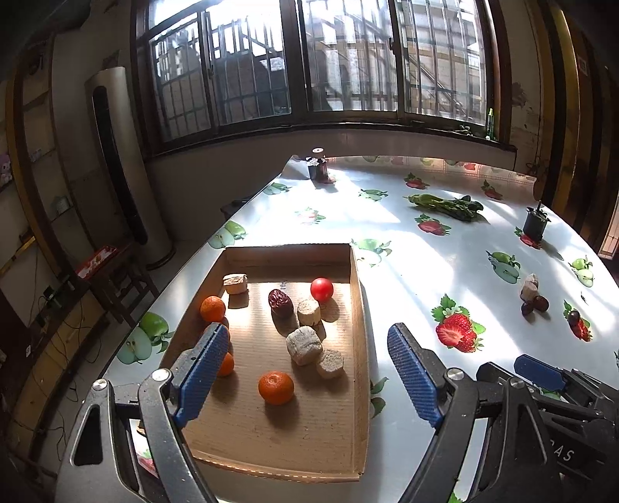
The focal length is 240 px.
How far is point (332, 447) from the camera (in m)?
0.161
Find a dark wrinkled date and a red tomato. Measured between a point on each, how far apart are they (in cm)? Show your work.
Dark wrinkled date: at (280, 303), depth ≈ 27.6 cm
Red tomato: at (321, 289), depth ≈ 29.3 cm
Difference across the image ≈ 5.1 cm
Depth difference = 29.3 − 27.6 = 1.7 cm
Straight-line distance = √(difference across the image² + depth difference²) = √(5.1² + 1.7²) = 5.4 cm
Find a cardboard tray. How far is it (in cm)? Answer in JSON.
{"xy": [314, 437], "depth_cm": 17.1}
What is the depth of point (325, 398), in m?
0.202
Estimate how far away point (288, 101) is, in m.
1.320
